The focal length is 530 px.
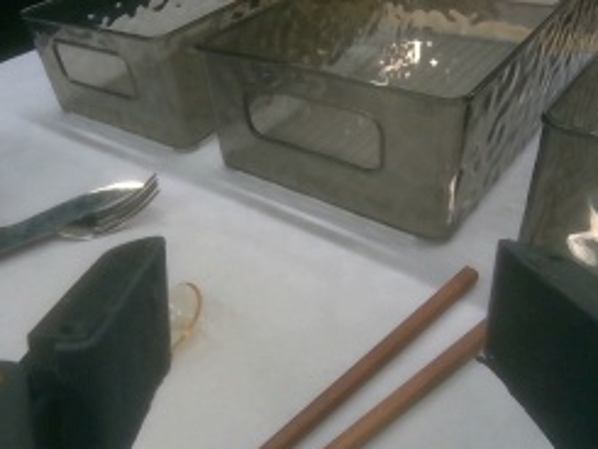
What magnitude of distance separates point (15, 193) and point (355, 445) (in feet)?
0.87

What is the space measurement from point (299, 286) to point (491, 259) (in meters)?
0.09

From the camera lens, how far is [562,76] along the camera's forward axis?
1.090 feet

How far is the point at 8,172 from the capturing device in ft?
1.15

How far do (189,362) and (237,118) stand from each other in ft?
0.46

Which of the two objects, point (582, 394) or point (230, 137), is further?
point (230, 137)

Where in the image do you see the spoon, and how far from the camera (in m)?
(184,311), 0.239 m

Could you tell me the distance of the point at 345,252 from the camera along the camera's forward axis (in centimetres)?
26.2

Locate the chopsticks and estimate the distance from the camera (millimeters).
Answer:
(338, 398), 197 millimeters

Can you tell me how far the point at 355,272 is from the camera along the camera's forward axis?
0.25 metres

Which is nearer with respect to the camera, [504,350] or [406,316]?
[504,350]

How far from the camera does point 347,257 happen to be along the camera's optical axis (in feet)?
0.85

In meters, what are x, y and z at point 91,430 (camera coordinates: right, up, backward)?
(-0.026, -0.026, -0.065)

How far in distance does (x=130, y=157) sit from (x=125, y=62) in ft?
0.20

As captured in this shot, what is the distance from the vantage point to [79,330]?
0.07 metres

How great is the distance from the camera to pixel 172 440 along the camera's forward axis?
190 mm

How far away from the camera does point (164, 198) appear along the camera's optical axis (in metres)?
0.31

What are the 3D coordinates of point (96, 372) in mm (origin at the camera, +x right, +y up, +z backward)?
(-25, -18, -64)
